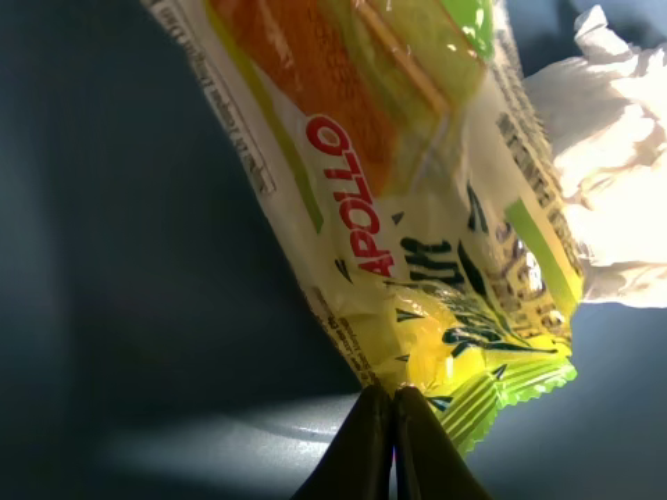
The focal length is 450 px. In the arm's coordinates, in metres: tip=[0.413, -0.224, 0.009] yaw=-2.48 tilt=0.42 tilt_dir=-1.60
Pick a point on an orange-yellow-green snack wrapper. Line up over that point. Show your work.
Orange-yellow-green snack wrapper: pixel (363, 89)
Where the gripper would land: (369, 388)
Gap right in the picture ≈ -0.008 m
Gap up in the picture ≈ 0.061 m
Picture right, in the arm's axes = (cos(yaw), sin(yaw)) = (cos(-2.48), sin(-2.48)) = (-0.789, -0.614)
Picture up, in the arm's axes = (-sin(yaw), cos(yaw)) = (0.614, -0.789)
Move = gap right × picture right + gap up × picture up = -0.008 × (-0.789, -0.614) + 0.061 × (0.614, -0.789) = (0.044, -0.043) m
Target = tip + move = (0.413, -0.224) + (0.044, -0.043) = (0.457, -0.267) m
Length of the move = √(0.044² + (-0.043)²) = 0.062 m
Lined up already (within 0.02 m)? 0.062 ≥ 0.02, so no
